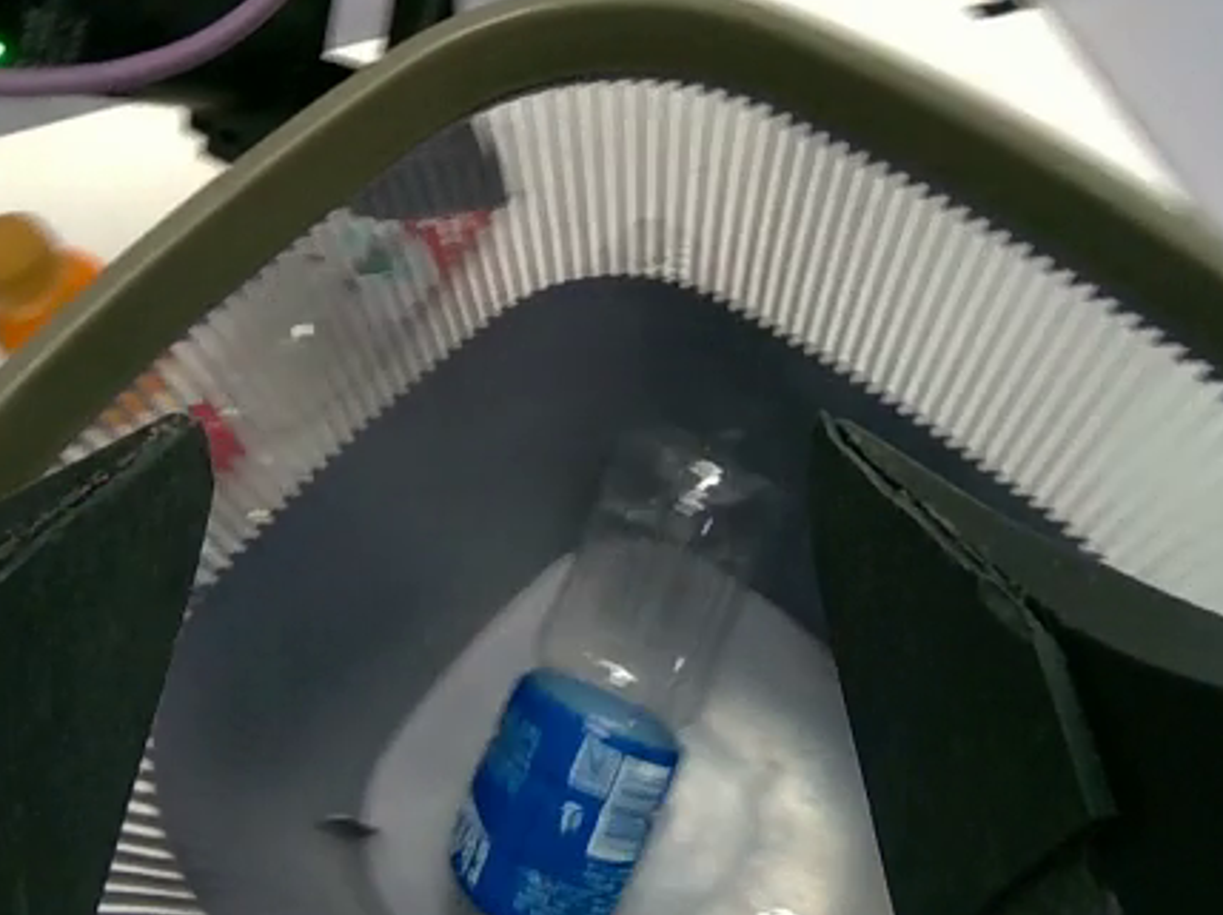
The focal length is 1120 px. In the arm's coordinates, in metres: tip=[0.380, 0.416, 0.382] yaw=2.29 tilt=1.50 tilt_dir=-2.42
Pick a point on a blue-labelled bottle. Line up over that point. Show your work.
Blue-labelled bottle: at (582, 765)
Spot straight below the gripper: (574, 850)
Gap right in the picture ≈ 0.003 m
Gap up in the picture ≈ 0.026 m
Picture right, in the arm's axes = (cos(yaw), sin(yaw)) = (cos(2.29), sin(2.29)) = (-0.659, 0.752)
Picture up, in the arm's axes = (-sin(yaw), cos(yaw)) = (-0.752, -0.659)
Move = gap right * picture right + gap up * picture up = 0.003 * (-0.659, 0.752) + 0.026 * (-0.752, -0.659) = (-0.022, -0.015) m
New position = tip + move = (0.380, 0.416) + (-0.022, -0.015) = (0.358, 0.401) m
Length of the move = sqrt((-0.022)^2 + (-0.015)^2) = 0.027 m
Lined up before moving (within 0.02 m)? 0.027 >= 0.02, so no
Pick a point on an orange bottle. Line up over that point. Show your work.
Orange bottle: at (12, 257)
Spot straight below the gripper: (574, 850)
Gap right in the picture ≈ -0.240 m
Gap up in the picture ≈ 0.224 m
Picture right, in the arm's axes = (cos(yaw), sin(yaw)) = (cos(2.29), sin(2.29)) = (-0.659, 0.752)
Picture up, in the arm's axes = (-sin(yaw), cos(yaw)) = (-0.752, -0.659)
Move = gap right * picture right + gap up * picture up = -0.240 * (-0.659, 0.752) + 0.224 * (-0.752, -0.659) = (-0.010, -0.328) m
New position = tip + move = (0.380, 0.416) + (-0.010, -0.328) = (0.370, 0.088) m
Length of the move = sqrt((-0.010)^2 + (-0.328)^2) = 0.328 m
Lined up before moving (within 0.02 m)? 0.328 >= 0.02, so no
